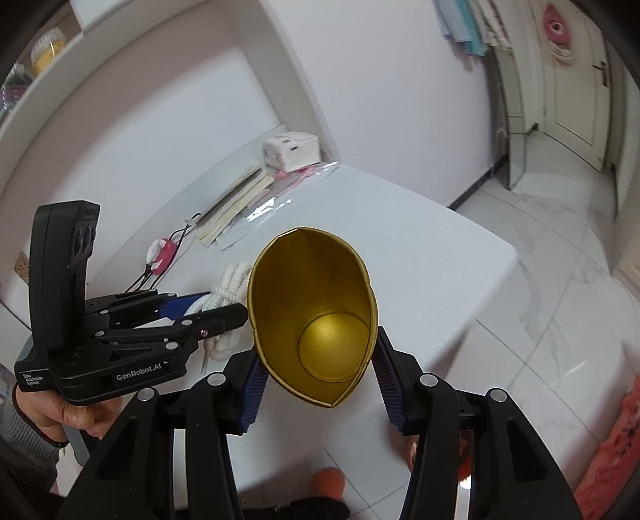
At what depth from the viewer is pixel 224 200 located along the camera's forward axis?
50.1 centimetres

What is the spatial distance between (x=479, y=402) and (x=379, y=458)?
2.895 feet

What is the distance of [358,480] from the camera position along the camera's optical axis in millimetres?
637

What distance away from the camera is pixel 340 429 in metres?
0.199

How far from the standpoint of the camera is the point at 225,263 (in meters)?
0.428

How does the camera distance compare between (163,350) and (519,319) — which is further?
(519,319)

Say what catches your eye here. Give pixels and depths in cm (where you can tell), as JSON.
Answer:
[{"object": "cup", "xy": [316, 312], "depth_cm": 14.8}, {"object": "table", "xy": [420, 256], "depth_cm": 28.5}, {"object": "rope", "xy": [232, 280]}]

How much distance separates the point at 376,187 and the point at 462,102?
3.300 ft

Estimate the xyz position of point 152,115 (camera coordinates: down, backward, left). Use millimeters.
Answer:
(-358, -383, 384)

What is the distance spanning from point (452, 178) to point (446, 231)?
3.478ft

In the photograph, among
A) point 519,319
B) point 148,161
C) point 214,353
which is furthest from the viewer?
point 519,319

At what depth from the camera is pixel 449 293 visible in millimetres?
242

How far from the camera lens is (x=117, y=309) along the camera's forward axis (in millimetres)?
136

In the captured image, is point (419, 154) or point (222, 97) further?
point (419, 154)

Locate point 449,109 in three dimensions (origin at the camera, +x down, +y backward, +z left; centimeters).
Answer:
(-73.4, -82.8, -59.5)

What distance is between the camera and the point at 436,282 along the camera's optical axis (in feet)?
0.841

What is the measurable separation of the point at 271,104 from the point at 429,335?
0.625 meters

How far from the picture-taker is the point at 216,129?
19.39 inches
